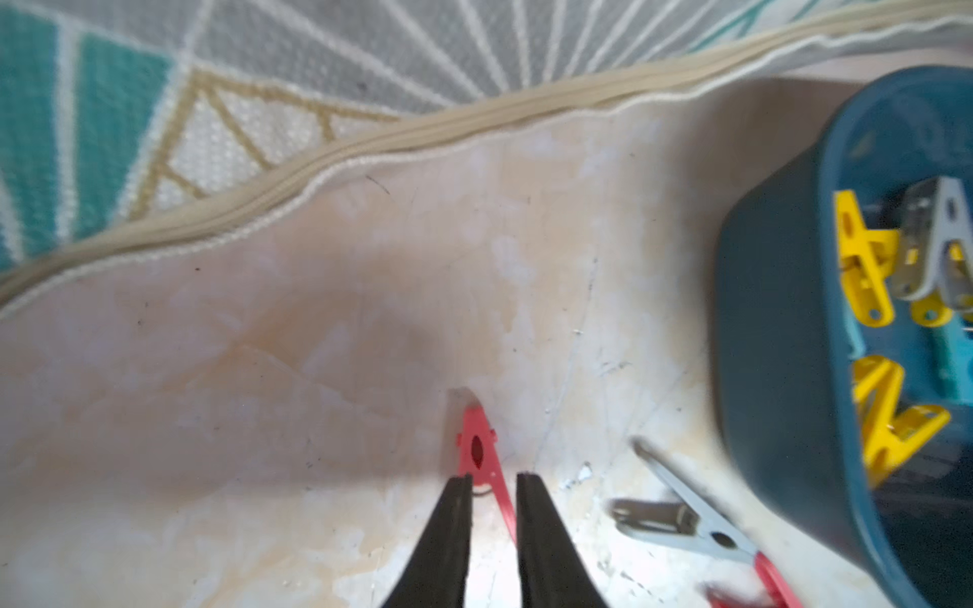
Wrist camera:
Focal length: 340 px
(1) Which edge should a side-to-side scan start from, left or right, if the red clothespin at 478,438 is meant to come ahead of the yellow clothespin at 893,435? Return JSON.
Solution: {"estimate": "left"}
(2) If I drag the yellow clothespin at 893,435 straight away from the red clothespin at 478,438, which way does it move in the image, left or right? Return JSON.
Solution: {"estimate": "right"}
